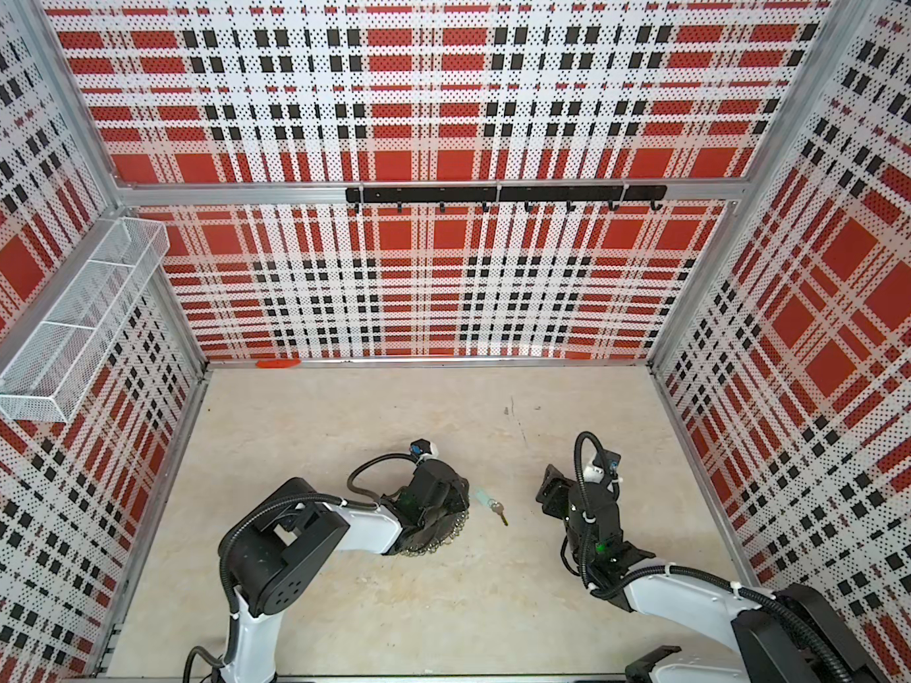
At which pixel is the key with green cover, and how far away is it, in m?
(495, 506), 0.979 m
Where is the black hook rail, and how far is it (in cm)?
(612, 194), 89.8 cm
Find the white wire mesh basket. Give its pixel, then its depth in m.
(41, 379), 0.700 m
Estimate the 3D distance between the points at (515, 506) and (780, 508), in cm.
46.7
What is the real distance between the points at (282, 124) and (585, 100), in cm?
52.1
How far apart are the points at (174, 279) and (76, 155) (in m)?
0.295
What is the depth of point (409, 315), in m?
1.203
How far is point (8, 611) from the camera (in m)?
0.681
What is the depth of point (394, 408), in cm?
114.9
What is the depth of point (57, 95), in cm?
78.2
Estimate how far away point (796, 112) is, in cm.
80.2
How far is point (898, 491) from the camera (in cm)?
66.0
